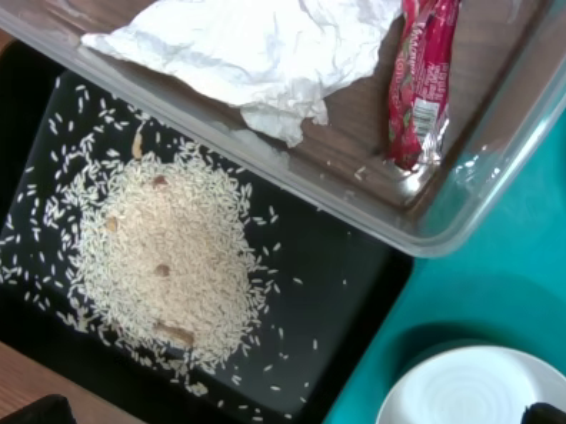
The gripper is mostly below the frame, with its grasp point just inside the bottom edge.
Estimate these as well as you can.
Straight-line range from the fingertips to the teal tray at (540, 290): 247 mm.
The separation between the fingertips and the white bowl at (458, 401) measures 241 mm.
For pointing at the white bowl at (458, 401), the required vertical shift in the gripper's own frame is down.
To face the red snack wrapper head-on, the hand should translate 61 mm right and 45 mm up.
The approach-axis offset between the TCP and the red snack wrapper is 184 mm.
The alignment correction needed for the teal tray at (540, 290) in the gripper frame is 150 mm right and 76 mm down.
